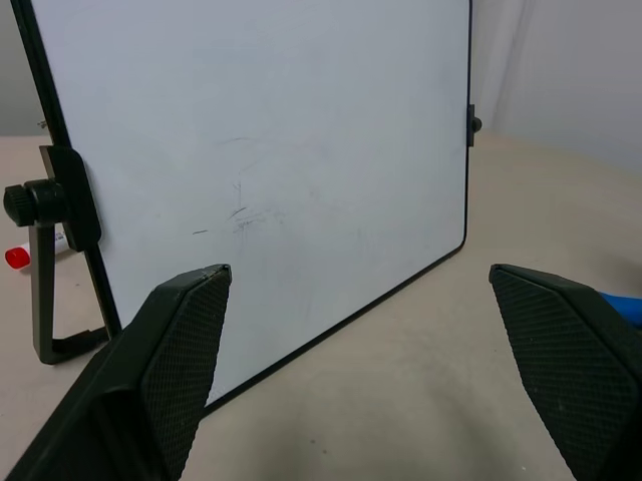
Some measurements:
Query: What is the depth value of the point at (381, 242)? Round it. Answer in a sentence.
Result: The depth is 25 cm.
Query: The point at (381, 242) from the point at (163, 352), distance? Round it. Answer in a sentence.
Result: It's about 20 cm.
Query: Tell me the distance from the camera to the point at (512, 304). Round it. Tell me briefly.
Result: Roughly 9 cm.
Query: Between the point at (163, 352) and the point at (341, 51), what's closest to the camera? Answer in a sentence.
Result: The point at (163, 352) is closer to the camera.
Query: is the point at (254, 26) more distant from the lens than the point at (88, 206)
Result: Yes.
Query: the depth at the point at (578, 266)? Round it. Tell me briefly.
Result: About 32 cm from the camera.
